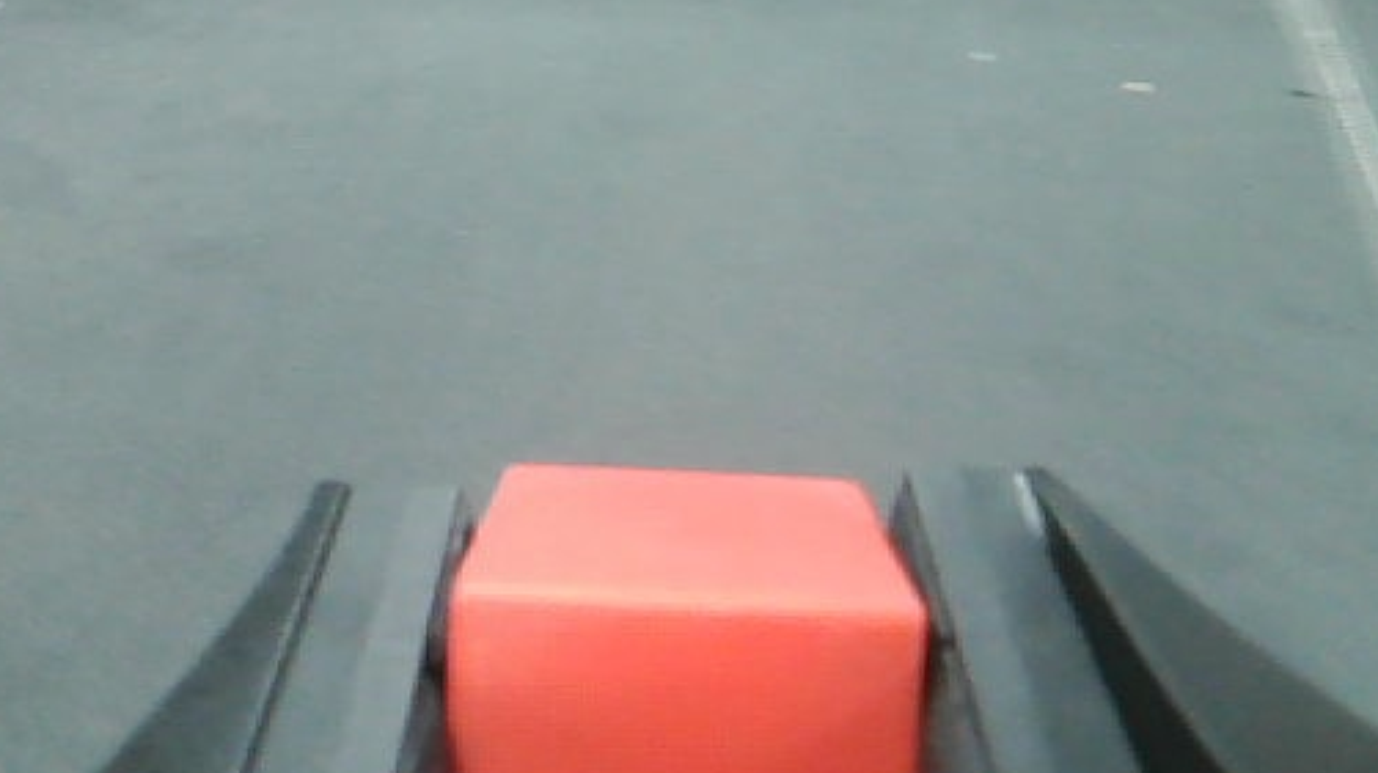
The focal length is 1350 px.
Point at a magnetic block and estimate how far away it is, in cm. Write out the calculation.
Pixel: (686, 653)
Opposite edges: (449, 683), (920, 683)
Apparent size = 920 - 449 = 471 px
Actual size ≈ 3.1 cm
Distance from the camera = focal length × actual size / apparent size = 1350 × 3.1 / 471 = 8.9 cm
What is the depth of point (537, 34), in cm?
88.6
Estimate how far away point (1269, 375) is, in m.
0.557
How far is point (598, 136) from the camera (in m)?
0.764
